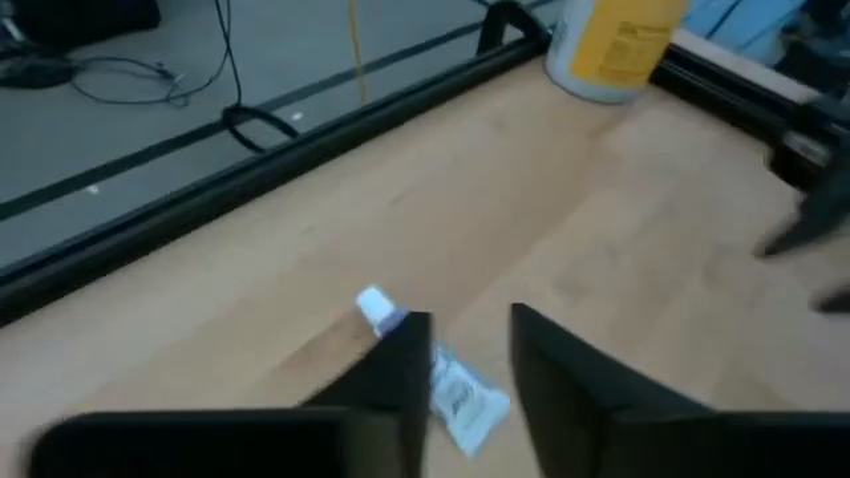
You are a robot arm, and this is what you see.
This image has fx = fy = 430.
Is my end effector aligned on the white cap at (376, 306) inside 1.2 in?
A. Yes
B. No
B.
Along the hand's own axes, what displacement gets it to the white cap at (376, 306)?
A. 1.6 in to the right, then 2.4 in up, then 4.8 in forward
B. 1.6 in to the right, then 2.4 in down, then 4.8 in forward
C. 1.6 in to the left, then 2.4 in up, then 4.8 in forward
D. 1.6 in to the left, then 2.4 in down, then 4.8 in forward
D.
